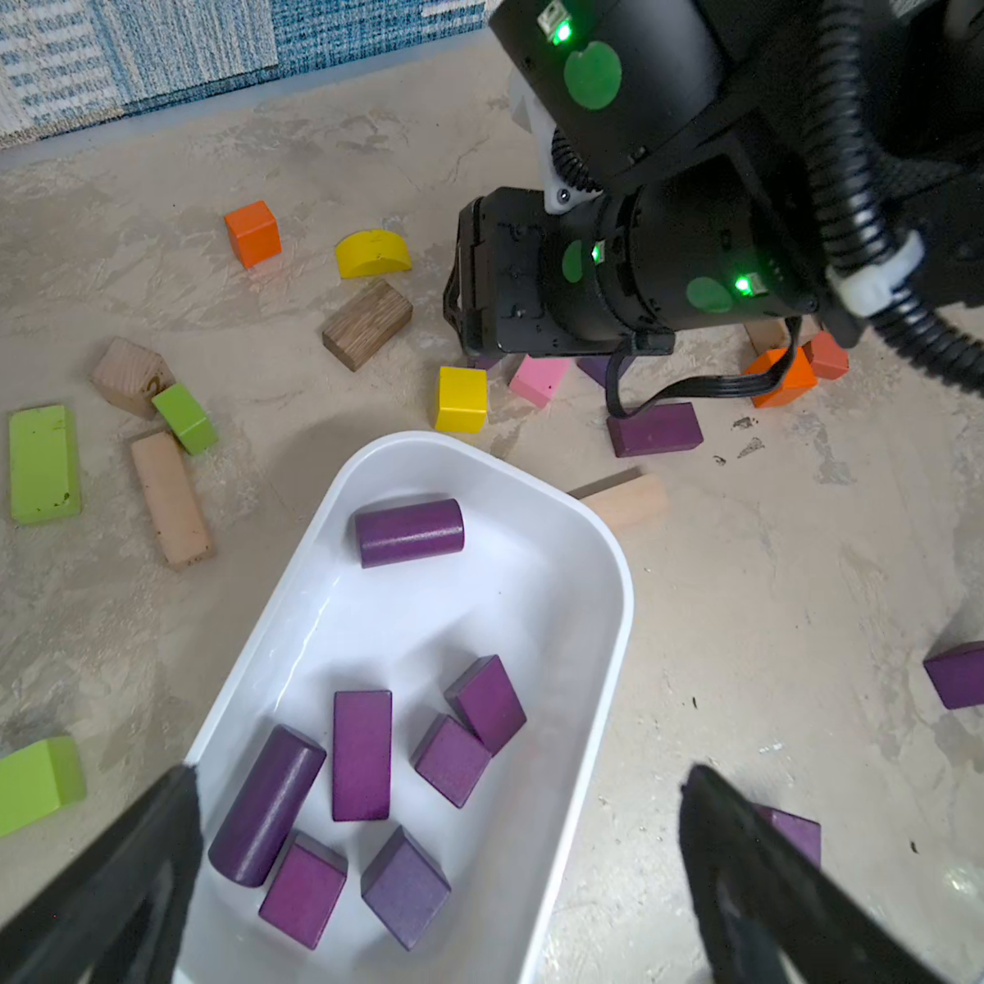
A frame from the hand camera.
estimated depth of the yellow block @ (374, 251) ... 38.3 cm
the purple cube @ (308, 883) width, estimated ... 2.9 cm
the yellow block @ (374, 251) ↔ the purple cube @ (308, 883) distance ... 34.5 cm
